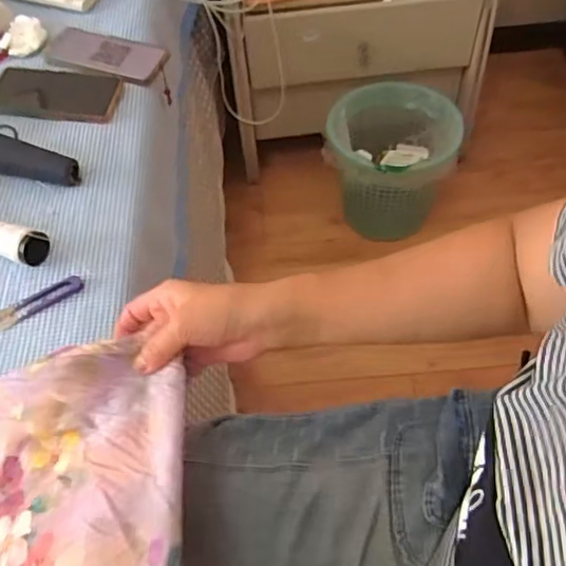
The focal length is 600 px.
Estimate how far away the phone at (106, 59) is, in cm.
81.7
